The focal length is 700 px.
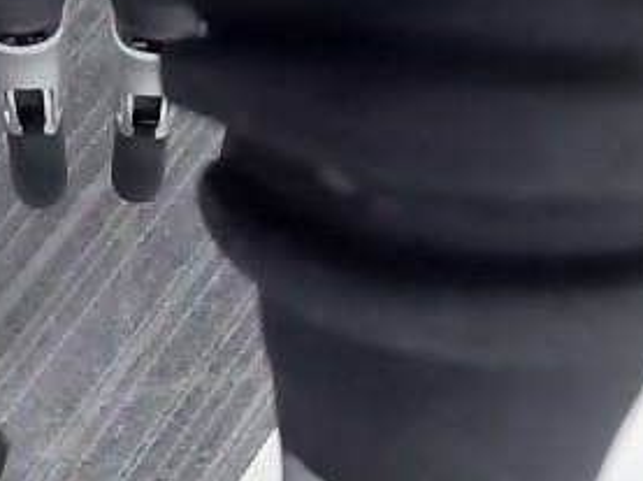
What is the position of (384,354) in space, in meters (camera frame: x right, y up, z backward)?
(0.005, -0.010, -0.066)

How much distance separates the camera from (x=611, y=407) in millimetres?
75

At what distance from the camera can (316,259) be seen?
0.210ft

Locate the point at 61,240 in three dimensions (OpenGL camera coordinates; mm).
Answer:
(-203, 1, -528)

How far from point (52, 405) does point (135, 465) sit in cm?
8.6

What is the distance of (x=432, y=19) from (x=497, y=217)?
0.68 inches

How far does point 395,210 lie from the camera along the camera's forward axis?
6.4 cm

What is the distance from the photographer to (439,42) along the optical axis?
57 mm

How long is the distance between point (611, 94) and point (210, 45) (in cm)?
3.4

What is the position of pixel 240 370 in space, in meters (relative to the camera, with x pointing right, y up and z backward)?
(-0.069, -0.110, -0.597)

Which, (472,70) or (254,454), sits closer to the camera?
(472,70)

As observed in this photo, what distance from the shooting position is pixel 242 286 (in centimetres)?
59.6

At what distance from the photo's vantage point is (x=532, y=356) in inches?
2.57

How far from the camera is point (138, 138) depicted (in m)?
0.172

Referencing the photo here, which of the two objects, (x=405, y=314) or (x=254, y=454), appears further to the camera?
(x=254, y=454)

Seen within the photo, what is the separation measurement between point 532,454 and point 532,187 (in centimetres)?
2.6

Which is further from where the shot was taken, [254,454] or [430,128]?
[254,454]

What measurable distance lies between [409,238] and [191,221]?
1.722ft

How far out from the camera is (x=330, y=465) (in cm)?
7.3

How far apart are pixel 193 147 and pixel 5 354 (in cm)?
22.6

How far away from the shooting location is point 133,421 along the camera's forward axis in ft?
1.827
